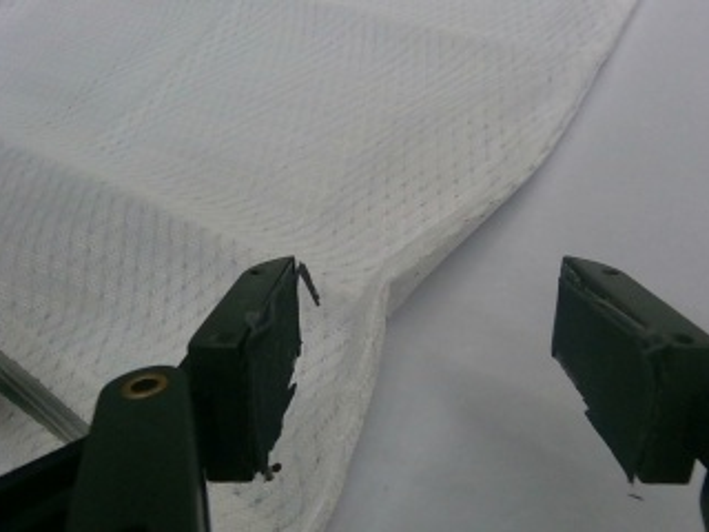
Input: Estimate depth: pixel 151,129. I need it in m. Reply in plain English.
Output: The estimated depth of pixel 151,129 from the camera is 0.22 m.
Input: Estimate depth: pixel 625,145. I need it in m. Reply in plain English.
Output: The estimated depth of pixel 625,145 from the camera is 0.18 m.
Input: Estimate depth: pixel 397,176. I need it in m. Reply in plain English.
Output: The estimated depth of pixel 397,176 from the camera is 0.19 m.
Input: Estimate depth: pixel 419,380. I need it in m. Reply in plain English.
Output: The estimated depth of pixel 419,380 from the camera is 0.14 m.
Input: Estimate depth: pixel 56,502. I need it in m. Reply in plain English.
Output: The estimated depth of pixel 56,502 from the camera is 0.07 m.
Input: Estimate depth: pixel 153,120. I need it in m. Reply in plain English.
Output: The estimated depth of pixel 153,120 from the camera is 0.22 m.
